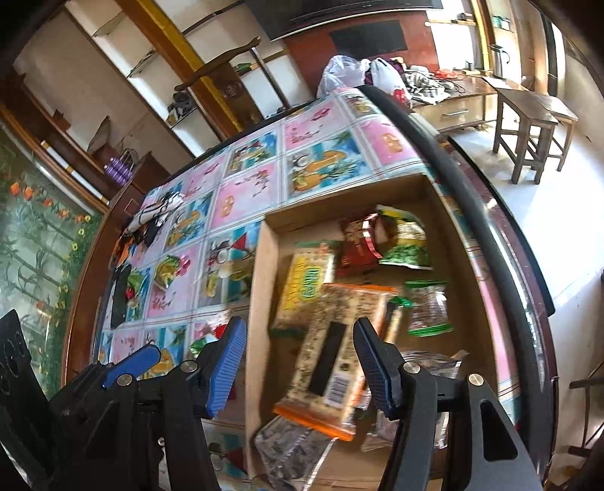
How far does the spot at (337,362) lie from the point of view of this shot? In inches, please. 6.3 inches
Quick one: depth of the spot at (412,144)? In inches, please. 11.5 inches
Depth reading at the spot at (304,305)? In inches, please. 8.7 inches
